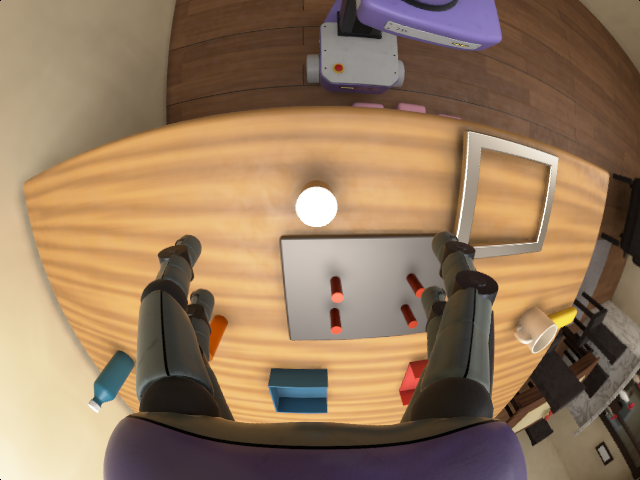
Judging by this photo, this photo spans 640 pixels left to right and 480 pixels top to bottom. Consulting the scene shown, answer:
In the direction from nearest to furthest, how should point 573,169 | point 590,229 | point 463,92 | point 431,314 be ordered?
point 431,314, point 573,169, point 590,229, point 463,92

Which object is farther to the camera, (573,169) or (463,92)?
(463,92)

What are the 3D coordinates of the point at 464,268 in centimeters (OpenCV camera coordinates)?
(5.7, 1.1, 8.2)

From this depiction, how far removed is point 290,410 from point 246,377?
0.129 meters

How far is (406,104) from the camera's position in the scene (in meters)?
1.022

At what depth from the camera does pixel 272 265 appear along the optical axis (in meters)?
0.363

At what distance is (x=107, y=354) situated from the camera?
484mm

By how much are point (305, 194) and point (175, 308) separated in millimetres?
215

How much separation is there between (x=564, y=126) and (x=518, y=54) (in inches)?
27.37

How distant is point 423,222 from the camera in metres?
0.340

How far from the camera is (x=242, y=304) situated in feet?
1.284

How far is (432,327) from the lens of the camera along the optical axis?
0.108m

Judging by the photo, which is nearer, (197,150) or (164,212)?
(197,150)

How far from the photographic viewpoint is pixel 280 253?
0.342 metres

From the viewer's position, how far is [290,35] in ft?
3.039

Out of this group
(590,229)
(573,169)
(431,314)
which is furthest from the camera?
(590,229)

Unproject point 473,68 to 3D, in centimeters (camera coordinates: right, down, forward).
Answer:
(90.7, -101.3, 95.8)

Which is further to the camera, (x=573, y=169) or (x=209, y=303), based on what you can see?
(x=573, y=169)

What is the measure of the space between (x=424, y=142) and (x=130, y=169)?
1.508 feet

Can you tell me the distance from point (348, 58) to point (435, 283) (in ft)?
3.028

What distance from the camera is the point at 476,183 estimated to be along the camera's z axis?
0.952ft

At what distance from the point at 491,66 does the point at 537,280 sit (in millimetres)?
1400

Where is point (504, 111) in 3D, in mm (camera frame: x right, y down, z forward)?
(1159, -807, 1043)
